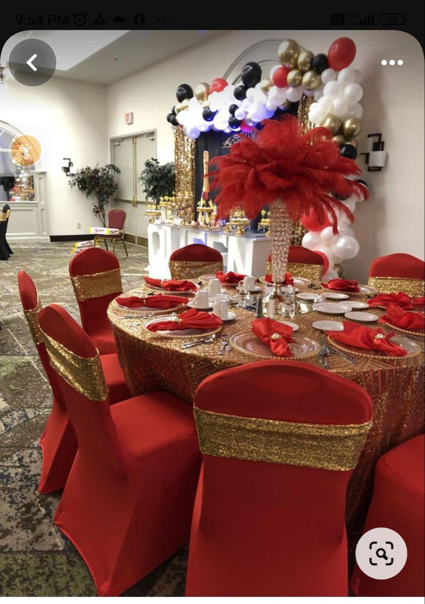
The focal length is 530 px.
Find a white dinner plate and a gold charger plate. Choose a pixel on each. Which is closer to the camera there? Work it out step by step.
White dinner plate: pixel (333, 307), depth ~ 232.2 cm
Gold charger plate: pixel (378, 353), depth ~ 178.7 cm
Compare the depths: 178.7 < 232.2
Closer to the camera: gold charger plate
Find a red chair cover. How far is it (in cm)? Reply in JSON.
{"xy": [124, 473], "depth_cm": 168.8}
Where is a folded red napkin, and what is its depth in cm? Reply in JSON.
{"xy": [367, 339], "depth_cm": 182.7}
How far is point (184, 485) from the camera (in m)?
1.828
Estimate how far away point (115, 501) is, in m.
1.770
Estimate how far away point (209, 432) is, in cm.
127.7
